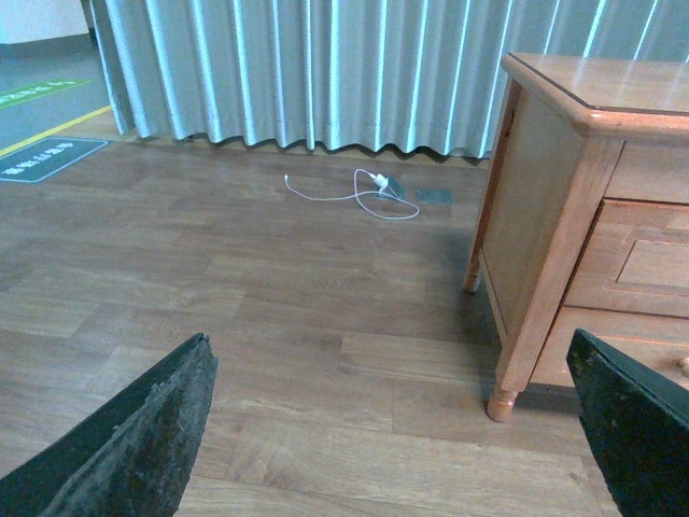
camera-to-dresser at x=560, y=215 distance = 495 millimetres
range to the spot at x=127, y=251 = 1150 millimetres
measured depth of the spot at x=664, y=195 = 463 millimetres
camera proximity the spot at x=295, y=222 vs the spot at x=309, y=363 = the spot at x=309, y=363
